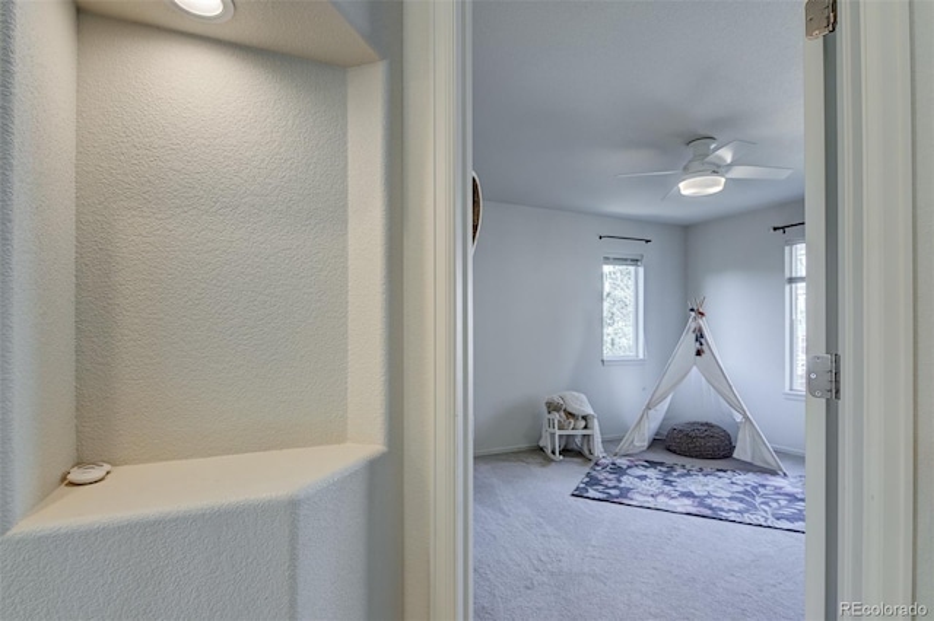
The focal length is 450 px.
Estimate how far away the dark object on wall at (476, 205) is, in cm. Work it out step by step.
Endpoints: (475, 172), (475, 246)
Physical size ≈ 26.5 cm
Size in pixels = 246 - 172 = 74 px
Distance from the camera = focal length * physical size / size in pixels = 450 * 26.5 / 74 = 161.1 cm
